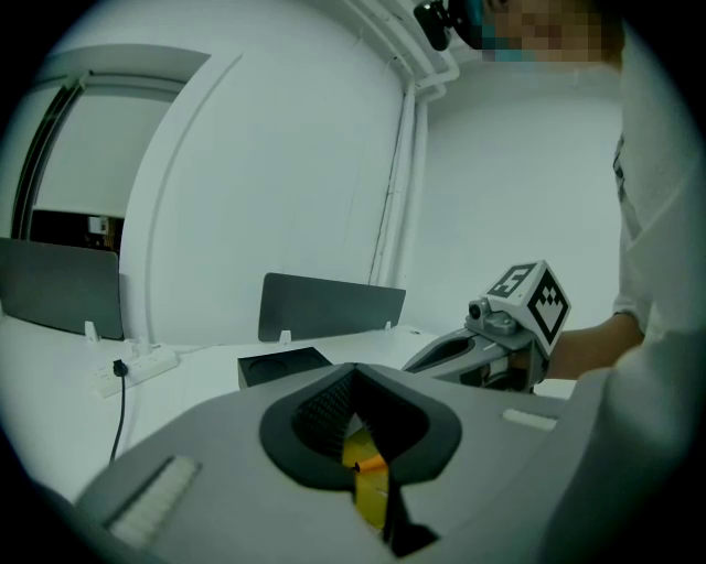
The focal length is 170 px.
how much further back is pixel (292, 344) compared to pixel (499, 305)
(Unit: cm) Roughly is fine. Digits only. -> 43
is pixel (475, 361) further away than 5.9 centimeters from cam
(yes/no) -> Yes.
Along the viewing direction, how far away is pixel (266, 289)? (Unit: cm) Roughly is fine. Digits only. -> 48
